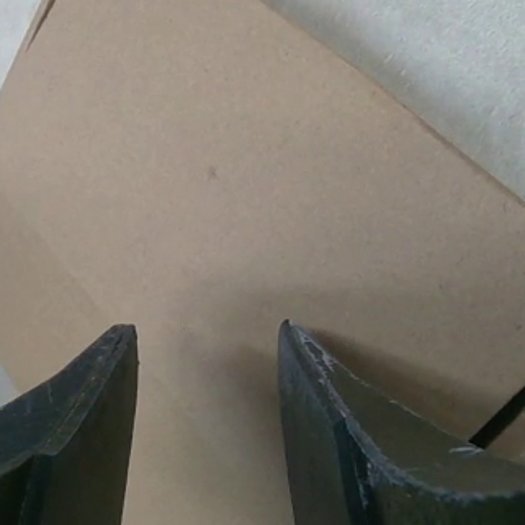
gripper advance to level with the cardboard @ (185, 170) (meters)	0.044
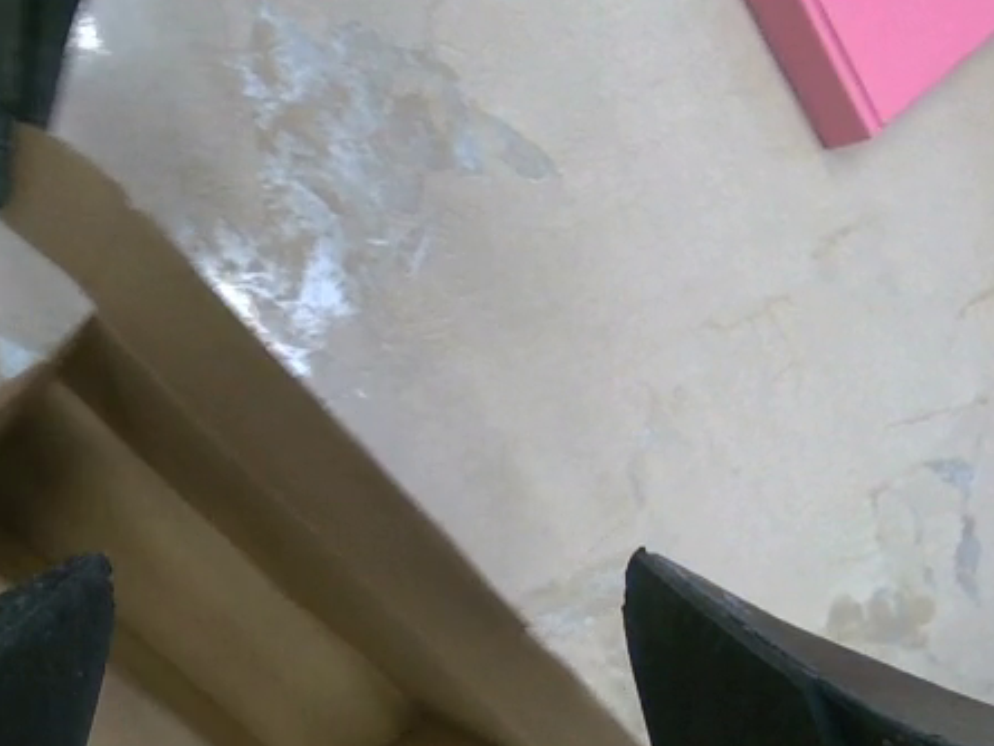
gripper advance to level with the box @ (870, 3) (meters)	0.257
